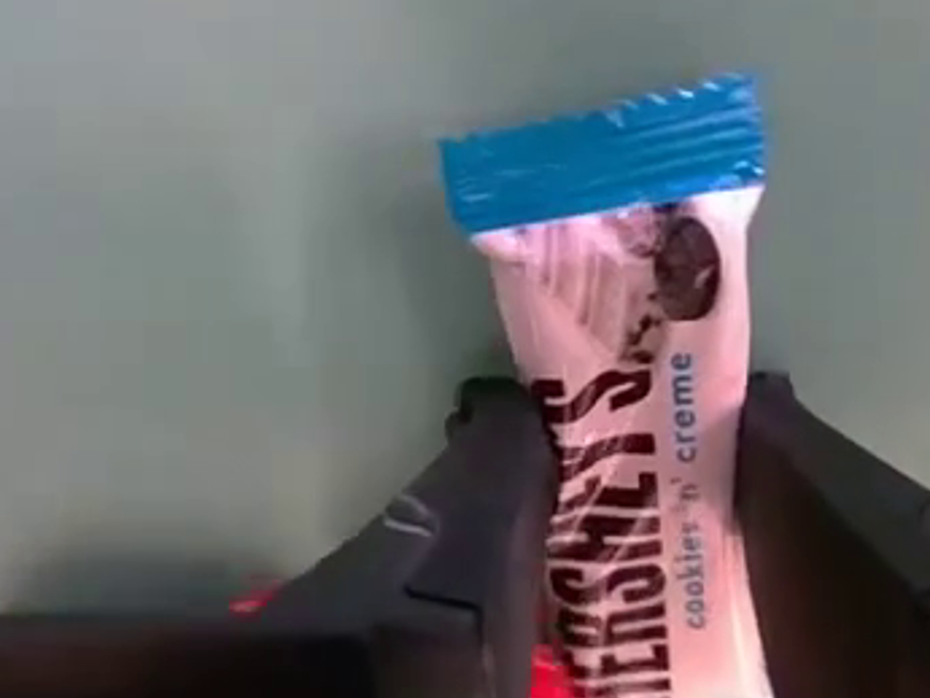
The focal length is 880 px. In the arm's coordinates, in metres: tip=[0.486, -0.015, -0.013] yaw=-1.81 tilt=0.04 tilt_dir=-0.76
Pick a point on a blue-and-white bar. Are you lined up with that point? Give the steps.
Blue-and-white bar: pixel (632, 451)
Going straight down, the gripper lands at: (654, 436)
Gap right in the picture ≈ -0.005 m
Gap up in the picture ≈ 0.006 m
Picture right, in the arm's axes = (cos(yaw), sin(yaw)) = (cos(-1.81), sin(-1.81)) = (-0.237, -0.972)
Picture up, in the arm's axes = (-sin(yaw), cos(yaw)) = (0.972, -0.237)
Move = gap right · picture right + gap up · picture up = -0.005 · (-0.237, -0.972) + 0.006 · (0.972, -0.237) = (0.007, 0.003) m
Goal = tip + move = (0.486, -0.015) + (0.007, 0.003) = (0.493, -0.012) m
Length of the move = √(0.007² + 0.003²) = 0.008 m
Lined up (within 0.02 m)? 0.008 < 0.02, so yes
